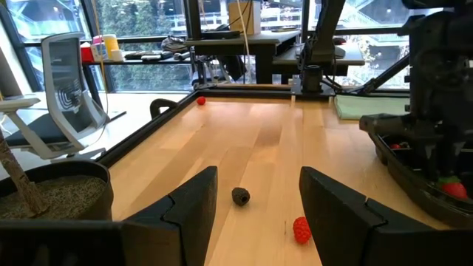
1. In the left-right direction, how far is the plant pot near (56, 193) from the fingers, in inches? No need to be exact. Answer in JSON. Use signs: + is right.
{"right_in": -8}
